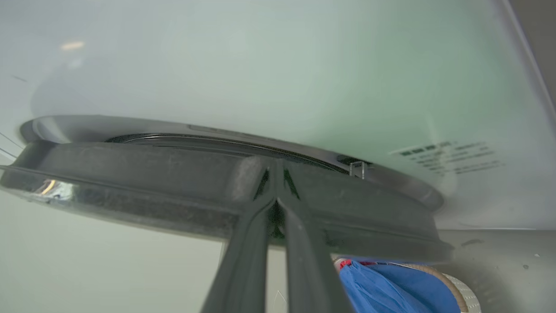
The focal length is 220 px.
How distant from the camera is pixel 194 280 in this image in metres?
0.503

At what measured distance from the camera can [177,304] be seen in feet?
1.596

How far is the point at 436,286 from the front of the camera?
17.17 inches

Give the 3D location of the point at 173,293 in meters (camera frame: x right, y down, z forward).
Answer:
(-0.235, 0.308, 0.494)

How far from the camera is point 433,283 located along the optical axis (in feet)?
1.447

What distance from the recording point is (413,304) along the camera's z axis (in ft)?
1.381

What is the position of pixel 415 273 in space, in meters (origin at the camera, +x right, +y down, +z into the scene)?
(0.284, 0.241, 0.461)

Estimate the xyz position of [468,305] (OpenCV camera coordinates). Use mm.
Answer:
(349, 274, 400)

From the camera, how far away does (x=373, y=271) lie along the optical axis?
476 mm

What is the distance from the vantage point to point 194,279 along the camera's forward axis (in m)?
0.504

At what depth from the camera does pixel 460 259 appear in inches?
18.81

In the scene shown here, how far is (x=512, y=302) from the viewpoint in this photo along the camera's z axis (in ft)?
1.299
